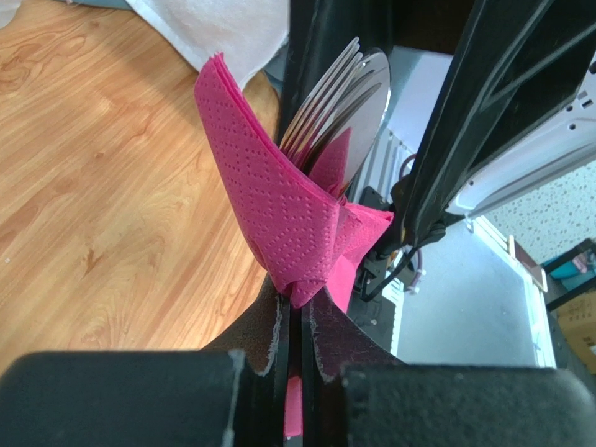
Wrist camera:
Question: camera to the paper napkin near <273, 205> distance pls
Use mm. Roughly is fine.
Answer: In camera coordinates, the paper napkin near <273, 205> has a depth of 105 millimetres.

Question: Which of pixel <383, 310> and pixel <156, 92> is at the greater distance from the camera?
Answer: Seen from the camera, of pixel <383, 310> and pixel <156, 92> the further one is pixel <383, 310>.

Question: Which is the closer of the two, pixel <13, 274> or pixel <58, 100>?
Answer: The nearer to the camera, of pixel <13, 274> and pixel <58, 100>, is pixel <13, 274>.

